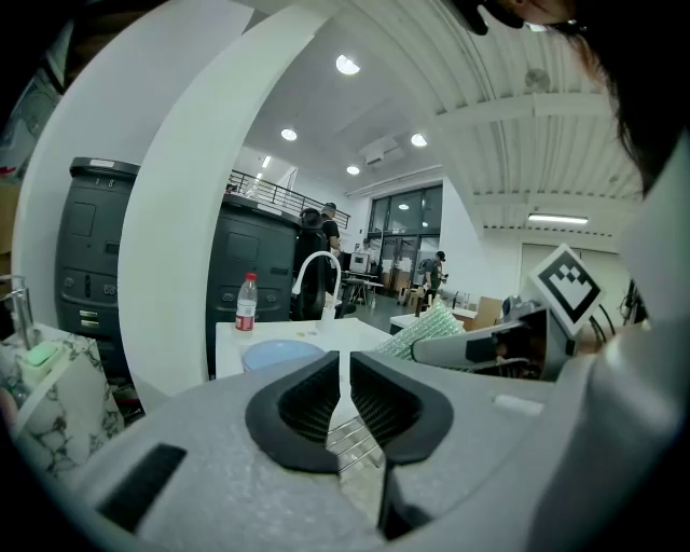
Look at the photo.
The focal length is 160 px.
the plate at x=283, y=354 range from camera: 49.3 cm.
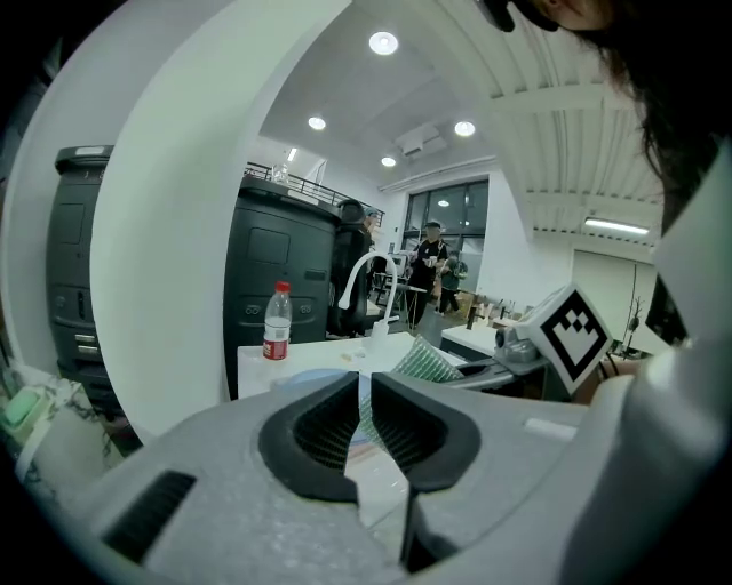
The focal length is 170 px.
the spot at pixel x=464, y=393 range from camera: 7.0 cm.
